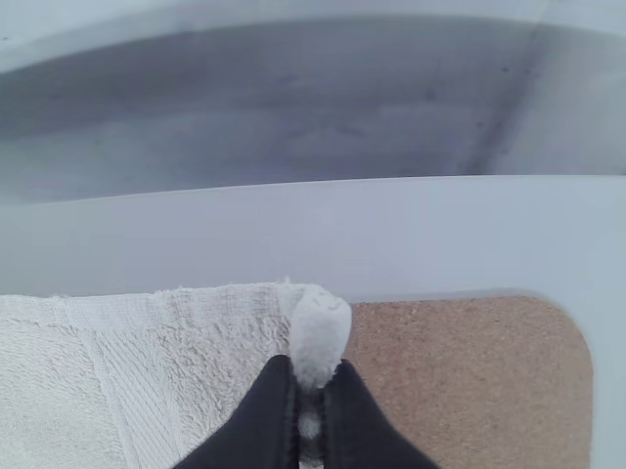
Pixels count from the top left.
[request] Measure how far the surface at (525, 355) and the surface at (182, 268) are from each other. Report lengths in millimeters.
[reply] 160 mm
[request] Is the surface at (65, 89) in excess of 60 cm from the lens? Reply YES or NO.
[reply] NO
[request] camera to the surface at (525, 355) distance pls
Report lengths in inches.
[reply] 8.7 in
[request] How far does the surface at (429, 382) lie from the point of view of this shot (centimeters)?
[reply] 22.0 cm
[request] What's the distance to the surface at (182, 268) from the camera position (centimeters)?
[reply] 23.9 cm
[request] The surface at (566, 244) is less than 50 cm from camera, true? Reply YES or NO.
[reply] YES
